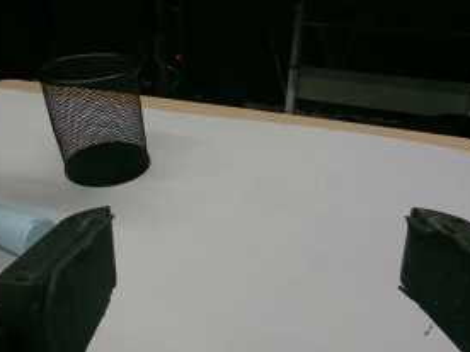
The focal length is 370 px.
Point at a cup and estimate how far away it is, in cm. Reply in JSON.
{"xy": [89, 80], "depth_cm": 28.4}
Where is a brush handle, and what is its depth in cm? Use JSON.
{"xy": [12, 227], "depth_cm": 24.7}
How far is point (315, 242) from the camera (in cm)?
27.9
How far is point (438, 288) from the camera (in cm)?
8.4
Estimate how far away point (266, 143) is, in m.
0.415
